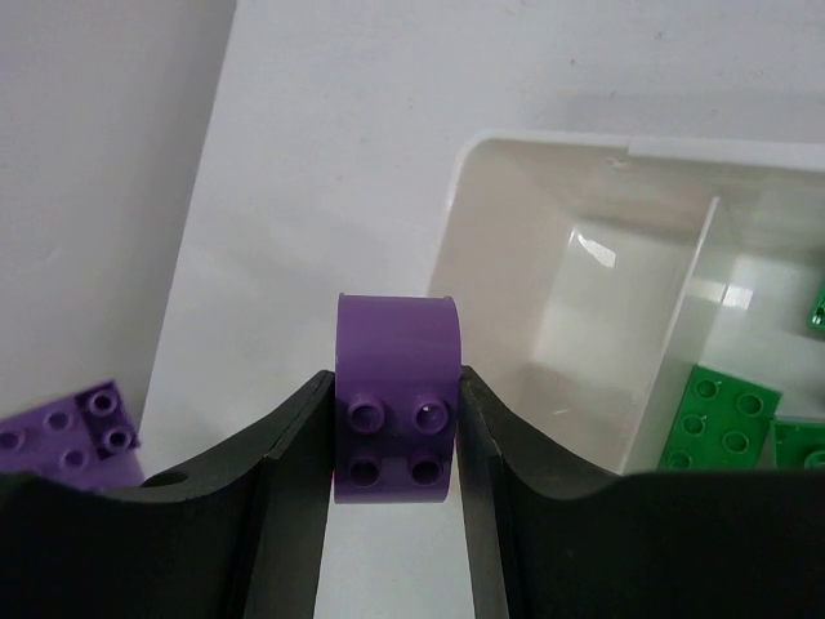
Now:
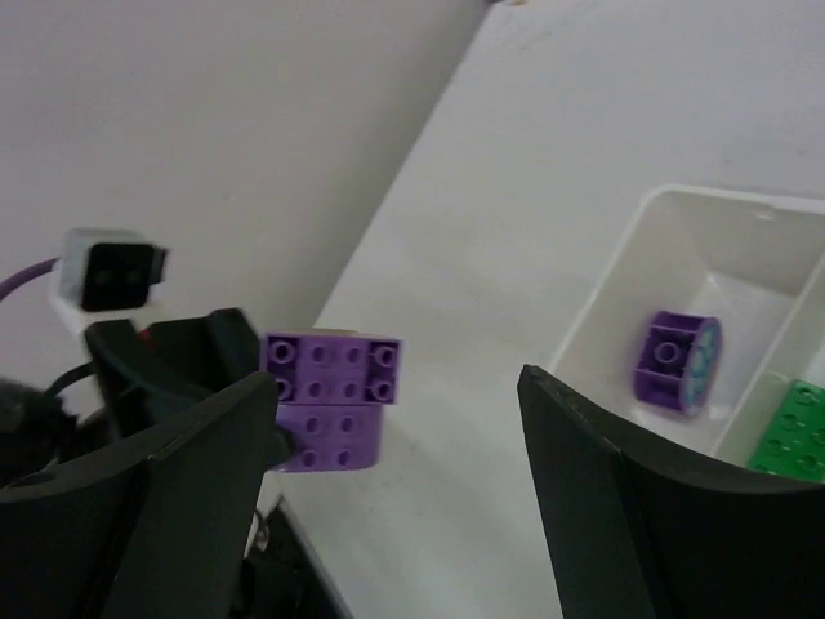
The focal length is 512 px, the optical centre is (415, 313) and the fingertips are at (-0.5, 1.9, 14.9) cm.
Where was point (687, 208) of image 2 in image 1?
[519, 155]
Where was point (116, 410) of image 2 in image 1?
out of view
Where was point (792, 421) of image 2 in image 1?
[697, 422]
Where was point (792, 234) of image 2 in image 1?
[661, 181]
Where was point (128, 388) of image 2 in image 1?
out of view
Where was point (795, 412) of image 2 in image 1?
[700, 409]
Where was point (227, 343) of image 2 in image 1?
out of view
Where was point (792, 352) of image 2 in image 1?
[687, 332]
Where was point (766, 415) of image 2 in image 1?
[668, 418]
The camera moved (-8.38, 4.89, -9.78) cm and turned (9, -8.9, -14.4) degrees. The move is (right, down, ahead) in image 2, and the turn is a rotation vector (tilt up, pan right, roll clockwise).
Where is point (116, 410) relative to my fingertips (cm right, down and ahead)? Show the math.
Match in image 1: out of view, so can't triangulate
Depth by eye ≈ 24.3 cm
Right of the camera ≈ -14.4 cm
Down from the camera ≈ 4.7 cm
Offset = (right, down, depth) - fingertips = (-14.4, 4.7, 24.3) - (-0.5, 1.9, 14.9) = (-13.9, 2.8, 9.4) cm
Is that point where the fingertips would close? no
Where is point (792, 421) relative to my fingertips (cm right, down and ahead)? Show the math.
Match in image 1: (697, 422)
Lens distortion: small
With the camera's turn undone = (697, 422) rotated by (-9, 8.9, 14.4) degrees = (778, 617)
Parallax in y = 617 - 421 = 196 px
Pixels from centre = 617 - 313 = 304 px
Depth = (focal length * move down - pixels from centre * move ahead) / parallax = (512 * 4.89 - 304 * (-9.78)) / 196 = (2503.68 - (-2973.12)) / 196 = 5476.8 / 196 = 27.9 cm
Right of the camera ≈ 20.9 cm
Down from the camera ≈ 6.0 cm
Offset = (right, down, depth) - fingertips = (20.9, 6.0, 27.9) - (-0.5, 1.9, 14.9) = (21.4, 4.1, 13.0) cm
Is that point where the fingertips would close? no
